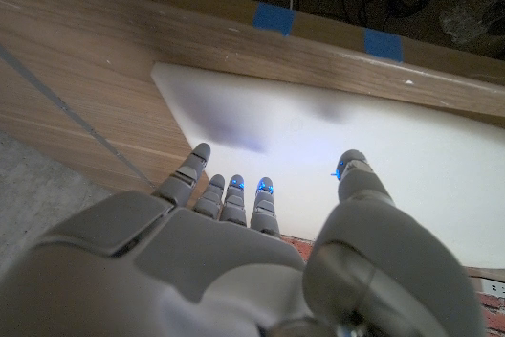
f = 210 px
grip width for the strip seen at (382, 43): 1.3 centimeters.
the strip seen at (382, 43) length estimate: 2.2 centimeters.
